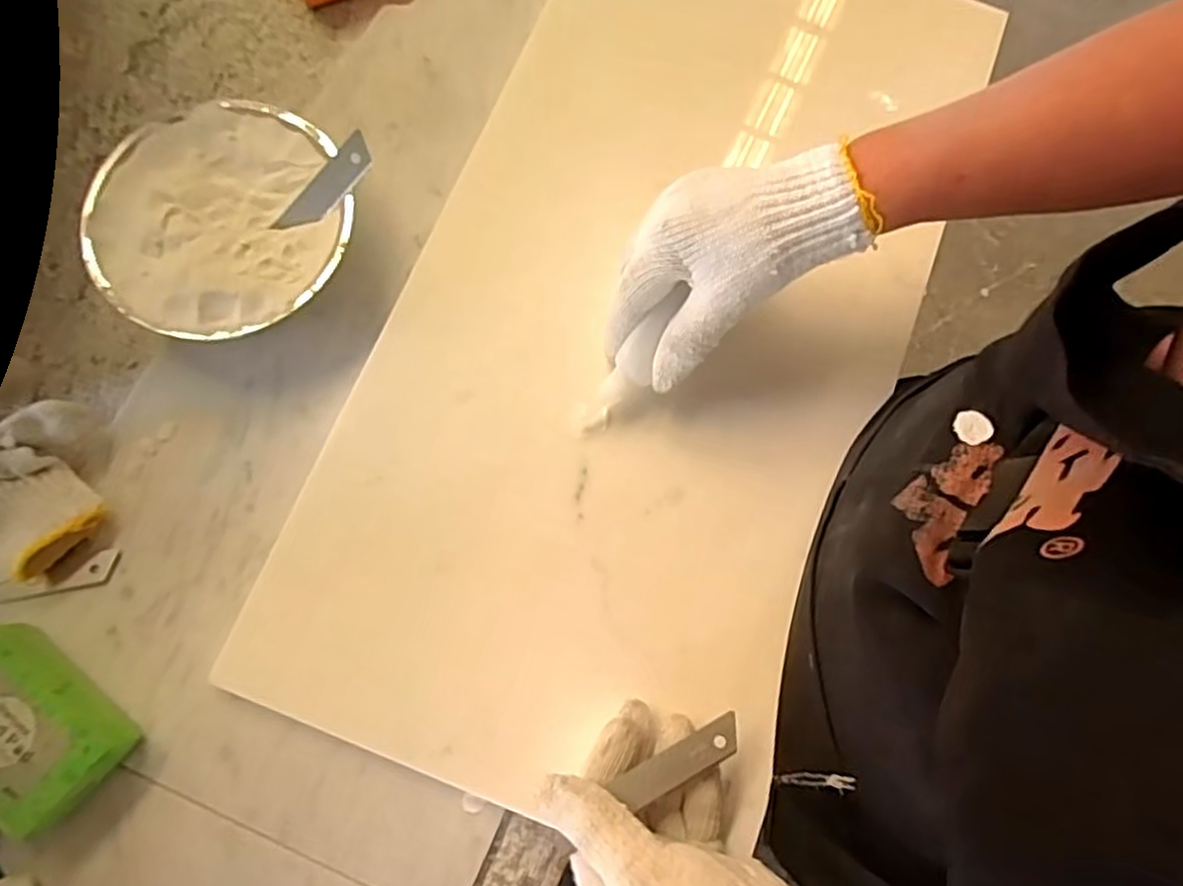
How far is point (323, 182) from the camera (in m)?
0.398
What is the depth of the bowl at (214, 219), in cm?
41.5
